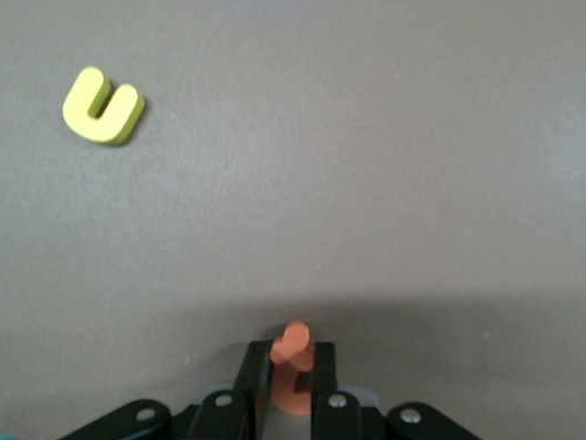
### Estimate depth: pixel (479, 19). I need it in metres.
0.174

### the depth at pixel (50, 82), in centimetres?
17.3

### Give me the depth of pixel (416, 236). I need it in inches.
6.7

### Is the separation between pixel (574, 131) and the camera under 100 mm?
no

